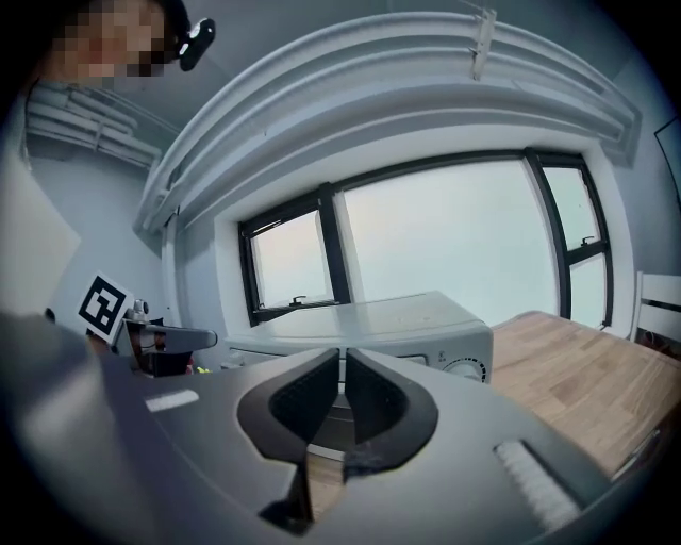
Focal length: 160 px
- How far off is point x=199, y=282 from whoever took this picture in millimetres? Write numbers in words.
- One thousand one hundred forty-two millimetres
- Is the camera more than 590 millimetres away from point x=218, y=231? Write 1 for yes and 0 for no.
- 1
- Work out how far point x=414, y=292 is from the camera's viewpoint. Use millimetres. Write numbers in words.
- Nine hundred fifty-six millimetres
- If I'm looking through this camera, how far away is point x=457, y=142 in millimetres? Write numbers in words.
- Seven hundred nine millimetres
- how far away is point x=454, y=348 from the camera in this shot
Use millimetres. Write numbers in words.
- One hundred twenty-eight millimetres
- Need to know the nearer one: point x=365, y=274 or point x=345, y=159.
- Point x=345, y=159
